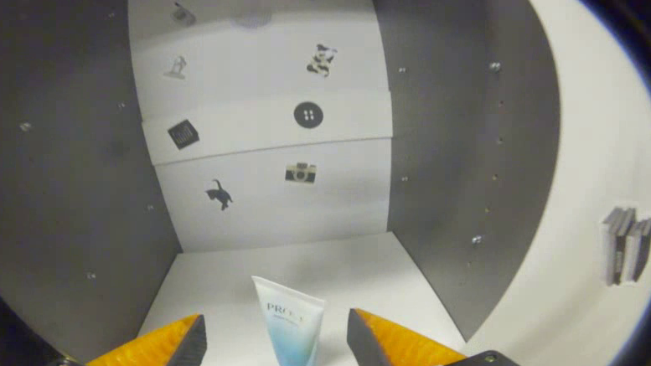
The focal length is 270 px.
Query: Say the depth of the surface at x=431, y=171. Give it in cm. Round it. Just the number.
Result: 29
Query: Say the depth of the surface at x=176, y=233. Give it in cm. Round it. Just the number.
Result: 38
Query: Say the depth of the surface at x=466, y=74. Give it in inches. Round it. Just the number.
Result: 8
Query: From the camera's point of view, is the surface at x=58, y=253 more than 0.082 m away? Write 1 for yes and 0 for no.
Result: 1
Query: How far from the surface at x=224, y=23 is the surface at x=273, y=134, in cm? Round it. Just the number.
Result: 20
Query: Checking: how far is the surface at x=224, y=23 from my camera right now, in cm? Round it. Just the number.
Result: 31
